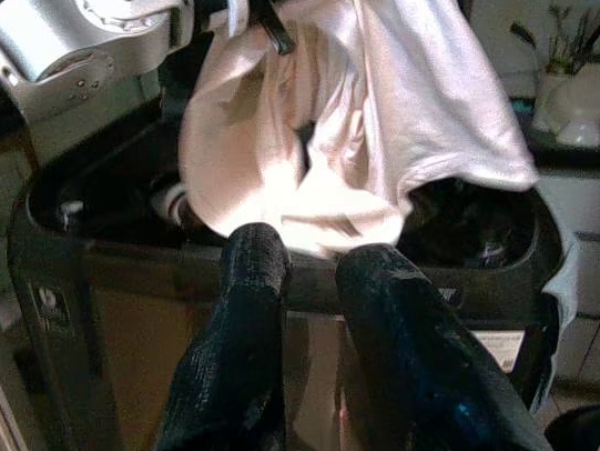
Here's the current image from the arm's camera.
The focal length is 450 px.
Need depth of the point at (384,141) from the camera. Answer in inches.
14.0 inches.

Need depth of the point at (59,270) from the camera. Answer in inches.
15.9 inches.

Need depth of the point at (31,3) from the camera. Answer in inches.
8.4 inches.

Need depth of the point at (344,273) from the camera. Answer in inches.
4.0 inches.

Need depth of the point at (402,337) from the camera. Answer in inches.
2.7 inches.

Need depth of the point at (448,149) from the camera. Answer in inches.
13.6 inches.

